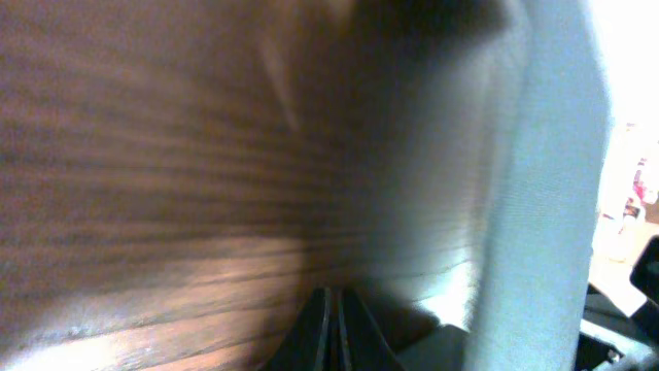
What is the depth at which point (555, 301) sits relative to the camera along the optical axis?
0.489 feet

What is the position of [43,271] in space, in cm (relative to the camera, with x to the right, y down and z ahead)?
(-6.3, 1.9, 7.2)

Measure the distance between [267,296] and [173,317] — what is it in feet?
0.113

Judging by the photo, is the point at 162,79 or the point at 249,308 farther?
the point at 249,308

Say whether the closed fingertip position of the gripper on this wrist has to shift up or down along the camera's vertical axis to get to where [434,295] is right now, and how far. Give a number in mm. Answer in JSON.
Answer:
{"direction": "down", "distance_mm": 45}

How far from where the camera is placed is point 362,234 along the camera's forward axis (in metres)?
0.159

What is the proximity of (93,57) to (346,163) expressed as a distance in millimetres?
90

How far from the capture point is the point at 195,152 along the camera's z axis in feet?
0.296

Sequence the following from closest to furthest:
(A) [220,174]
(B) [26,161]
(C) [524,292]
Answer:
(B) [26,161] < (A) [220,174] < (C) [524,292]

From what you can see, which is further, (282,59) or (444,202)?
(444,202)

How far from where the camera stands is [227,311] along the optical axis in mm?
111

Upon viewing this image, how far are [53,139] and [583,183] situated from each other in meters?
0.180

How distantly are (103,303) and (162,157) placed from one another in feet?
0.129

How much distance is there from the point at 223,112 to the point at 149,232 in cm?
3.8

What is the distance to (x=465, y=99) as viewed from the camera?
0.668 ft

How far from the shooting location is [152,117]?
8.1 centimetres

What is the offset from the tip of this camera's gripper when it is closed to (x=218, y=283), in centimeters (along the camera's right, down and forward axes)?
(-3.5, -0.3, 1.1)

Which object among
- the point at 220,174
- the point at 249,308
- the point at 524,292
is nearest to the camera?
the point at 220,174

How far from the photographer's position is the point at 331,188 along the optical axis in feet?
0.440

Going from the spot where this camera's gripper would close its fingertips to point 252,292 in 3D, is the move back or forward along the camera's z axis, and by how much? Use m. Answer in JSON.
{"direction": "forward", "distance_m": 0.022}

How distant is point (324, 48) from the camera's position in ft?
0.376

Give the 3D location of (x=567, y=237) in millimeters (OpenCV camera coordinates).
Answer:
(103, 22, 145)

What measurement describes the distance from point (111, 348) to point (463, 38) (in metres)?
0.204

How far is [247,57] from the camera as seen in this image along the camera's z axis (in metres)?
0.095

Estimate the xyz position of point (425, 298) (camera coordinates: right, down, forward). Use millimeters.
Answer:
(65, 78, 232)

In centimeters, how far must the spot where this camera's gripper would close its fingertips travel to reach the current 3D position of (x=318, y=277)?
4.8
